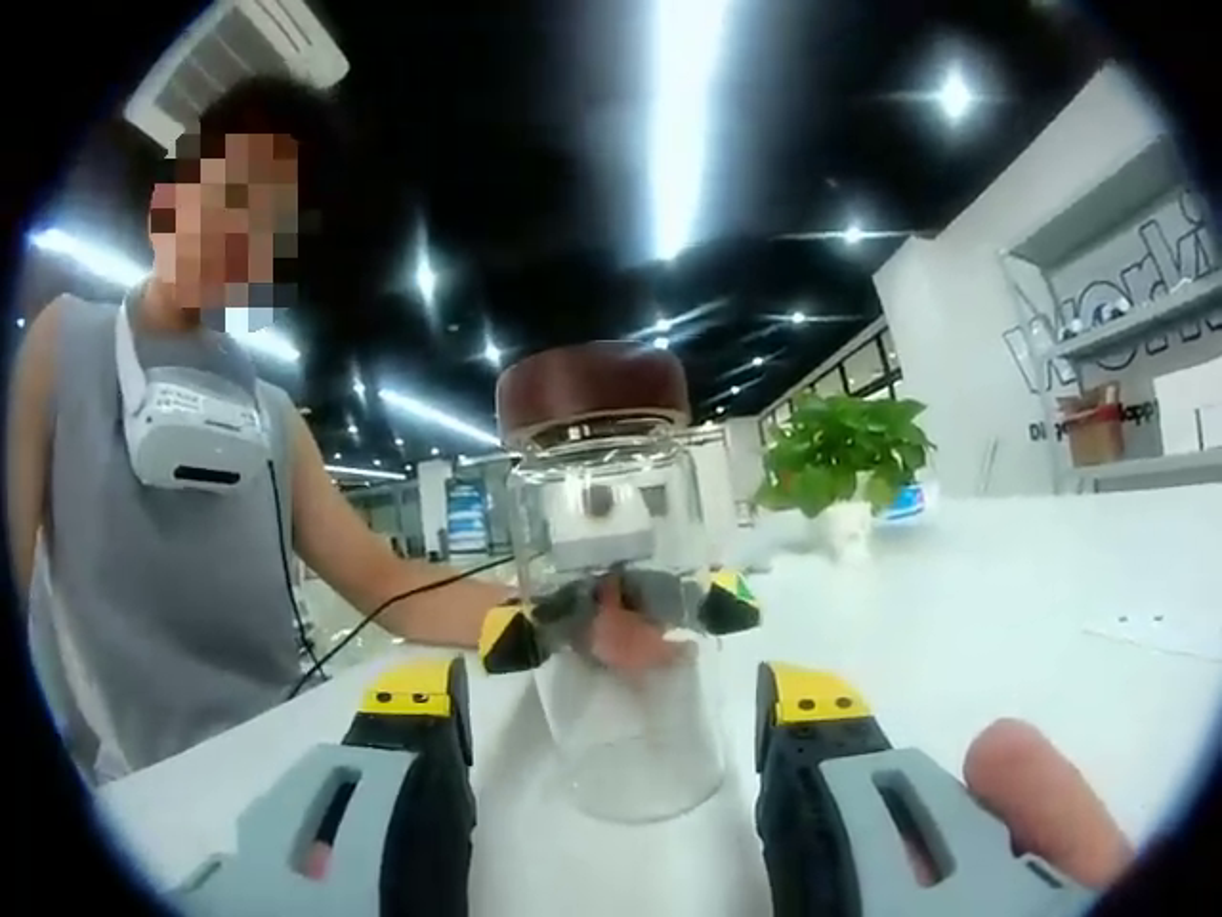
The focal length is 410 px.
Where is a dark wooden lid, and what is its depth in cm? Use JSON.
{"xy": [562, 386], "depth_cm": 12.6}
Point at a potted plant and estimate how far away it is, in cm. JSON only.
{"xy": [846, 453], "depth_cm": 59.1}
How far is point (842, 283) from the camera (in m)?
3.236
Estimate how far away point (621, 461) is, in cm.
12.6
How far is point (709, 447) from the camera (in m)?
0.671
